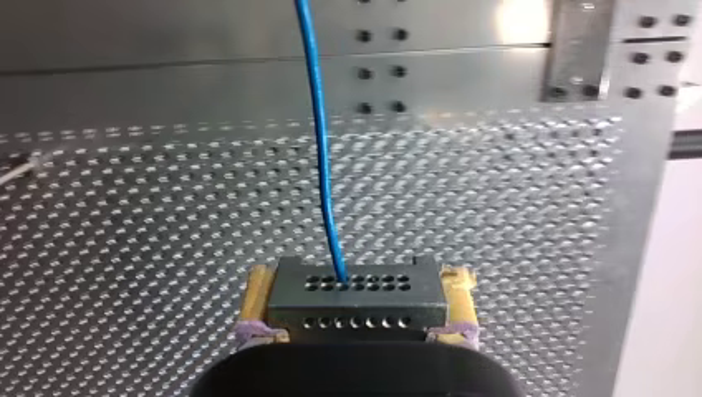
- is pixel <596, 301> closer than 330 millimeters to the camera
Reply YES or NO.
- NO
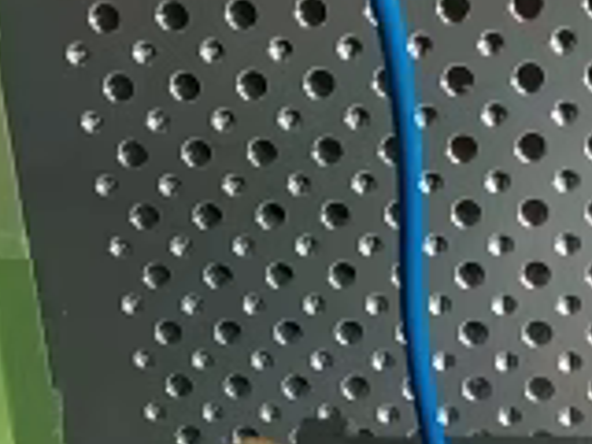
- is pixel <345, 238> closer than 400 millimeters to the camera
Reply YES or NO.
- YES
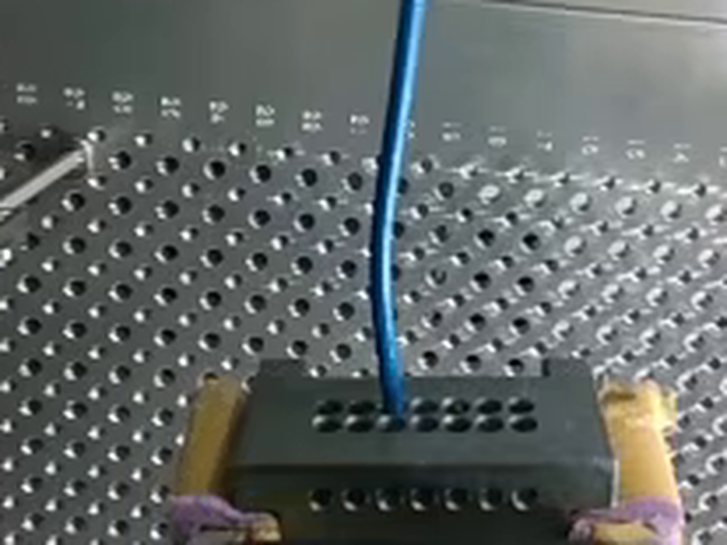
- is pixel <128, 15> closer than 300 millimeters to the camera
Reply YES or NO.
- NO
